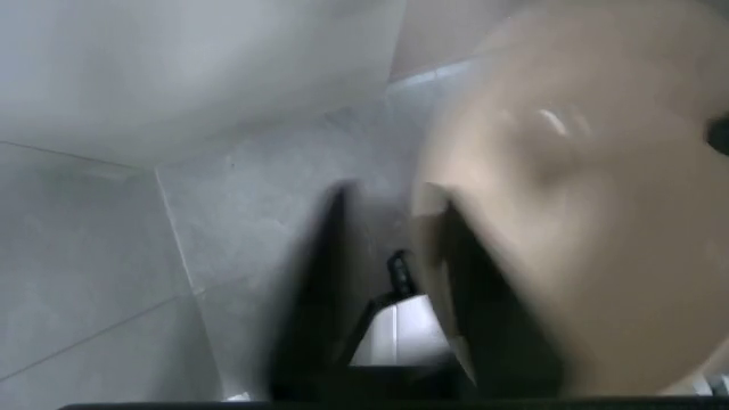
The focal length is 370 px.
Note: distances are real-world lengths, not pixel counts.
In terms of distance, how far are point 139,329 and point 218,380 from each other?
232 mm

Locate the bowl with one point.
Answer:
(570,205)

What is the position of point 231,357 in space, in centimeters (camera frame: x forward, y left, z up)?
(69.9, 24.9, -27.7)

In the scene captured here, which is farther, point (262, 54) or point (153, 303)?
point (153, 303)

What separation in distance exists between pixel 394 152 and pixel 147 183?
0.44m

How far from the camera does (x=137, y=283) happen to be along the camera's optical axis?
54.3 centimetres

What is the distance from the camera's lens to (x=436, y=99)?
2.308 ft

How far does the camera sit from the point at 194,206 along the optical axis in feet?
2.22

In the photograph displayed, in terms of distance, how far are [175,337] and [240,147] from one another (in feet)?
1.12

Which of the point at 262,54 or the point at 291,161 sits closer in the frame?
the point at 262,54

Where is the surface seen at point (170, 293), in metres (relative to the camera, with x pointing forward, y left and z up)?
(0.619, 0.323, -0.139)

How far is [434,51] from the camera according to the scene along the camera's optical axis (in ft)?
2.02

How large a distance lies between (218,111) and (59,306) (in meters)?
0.28

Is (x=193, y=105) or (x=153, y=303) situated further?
(x=153, y=303)

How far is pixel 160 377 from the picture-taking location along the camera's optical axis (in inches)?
21.21

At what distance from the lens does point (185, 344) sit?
623mm

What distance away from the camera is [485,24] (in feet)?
1.99

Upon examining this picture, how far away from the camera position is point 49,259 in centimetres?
41.1
